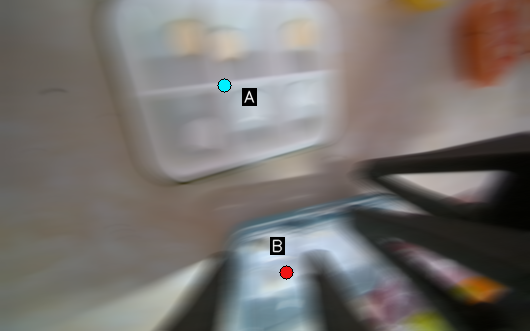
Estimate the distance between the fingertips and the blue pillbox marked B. roughly 0.9 inches
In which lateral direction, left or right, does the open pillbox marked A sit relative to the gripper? My answer: left.
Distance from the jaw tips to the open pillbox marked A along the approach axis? 0.7 inches.
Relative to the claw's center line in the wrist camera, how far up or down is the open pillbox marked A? Just 3.1 inches up.
